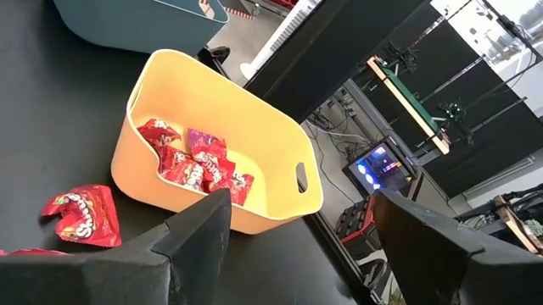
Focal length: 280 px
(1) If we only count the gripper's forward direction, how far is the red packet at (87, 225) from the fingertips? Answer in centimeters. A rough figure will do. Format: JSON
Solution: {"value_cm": 13}
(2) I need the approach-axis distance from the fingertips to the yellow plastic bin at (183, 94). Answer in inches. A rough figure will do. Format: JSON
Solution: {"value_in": 13}
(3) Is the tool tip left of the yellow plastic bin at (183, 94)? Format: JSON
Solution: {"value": false}
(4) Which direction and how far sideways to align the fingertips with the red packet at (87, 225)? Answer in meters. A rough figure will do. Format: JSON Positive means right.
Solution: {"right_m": -0.20}
